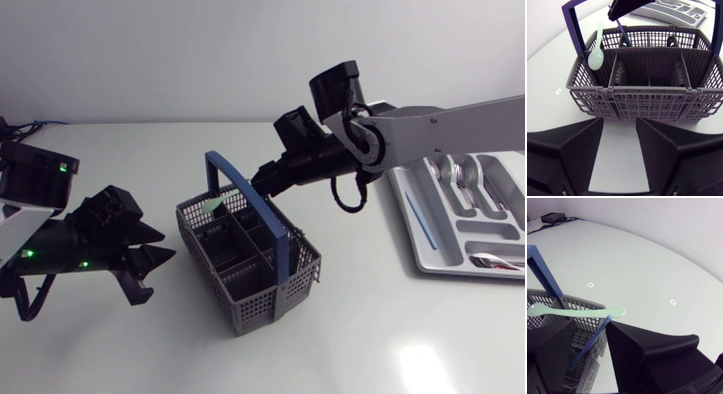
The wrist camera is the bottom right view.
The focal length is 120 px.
Query: What's the camera's distance to the surface at [580, 314], in cm?
Result: 13.7 cm.
Query: Can you tell if the surface at [535, 247] is more than 7.1 cm away from the camera? (yes/no)
Result: Yes.
Query: what is distance of the surface at [533, 310] to the camera
(Unit: cm)
Result: 13.9 cm.
Query: Checking: how far is the surface at [650, 237] from the surface at [533, 310], in cm?
Result: 56.0 cm.
